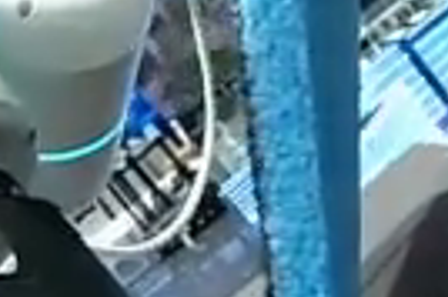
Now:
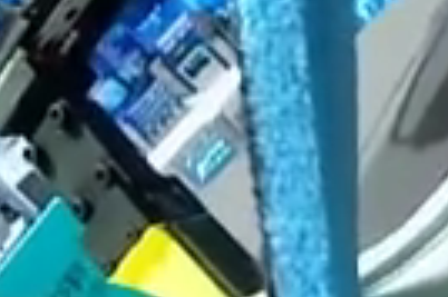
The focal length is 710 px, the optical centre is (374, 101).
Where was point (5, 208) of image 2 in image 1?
out of view
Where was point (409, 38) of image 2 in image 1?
out of view
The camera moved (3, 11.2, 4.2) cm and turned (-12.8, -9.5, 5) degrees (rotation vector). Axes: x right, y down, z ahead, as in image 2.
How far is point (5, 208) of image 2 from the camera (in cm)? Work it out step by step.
Match in image 1: out of view, so can't triangulate
Depth: about 554.0 cm
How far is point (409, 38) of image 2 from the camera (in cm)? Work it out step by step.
Match in image 1: out of view, so can't triangulate
Depth: about 68.1 cm
